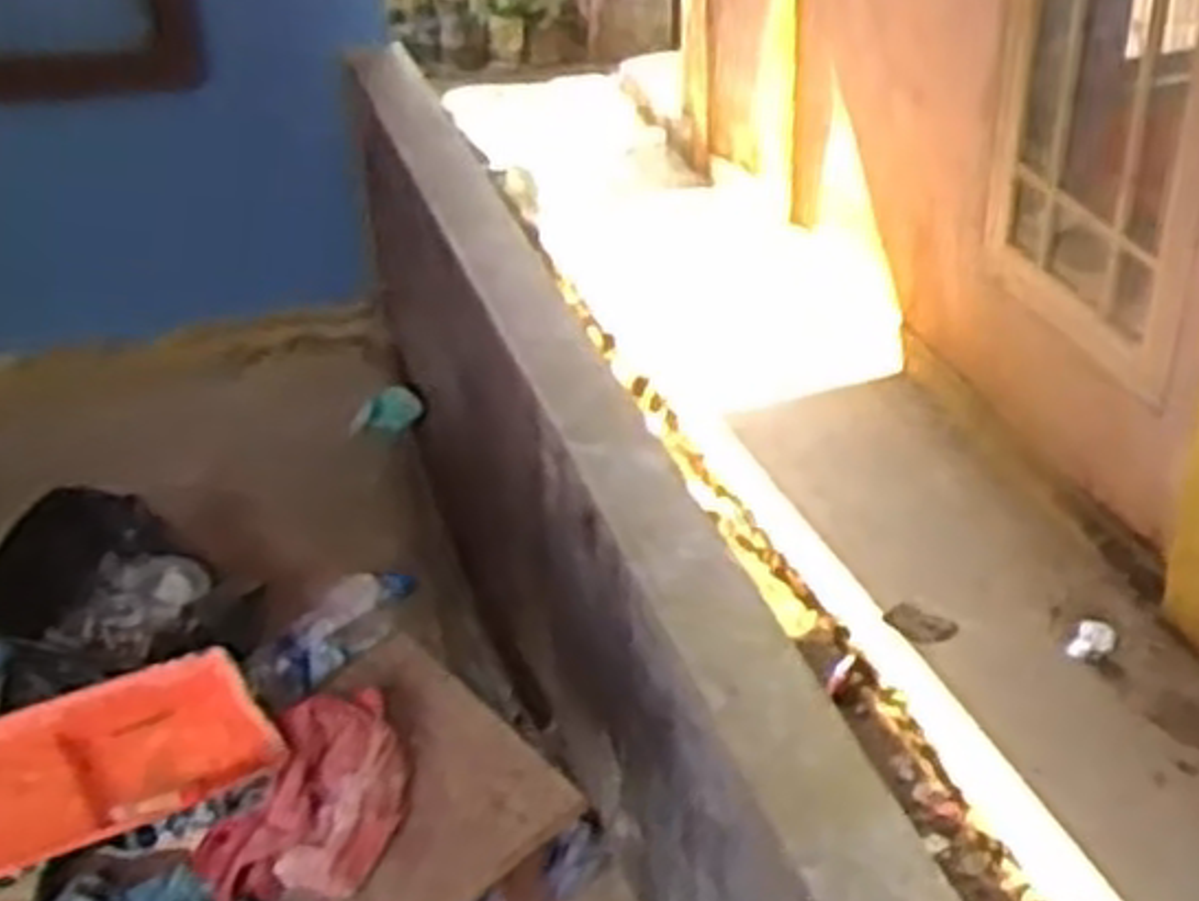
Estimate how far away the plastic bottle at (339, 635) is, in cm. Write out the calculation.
Edges: (257, 701), (411, 577)
True size ≈ 18.7 cm
Apparent size = √((411 - 257)² + (701 - 577)²) = 198 px
Focal length ≈ 1570 px
Distance from the camera = focal length · true size / apparent size = 1570 · 18.7 / 198 = 148.3 cm
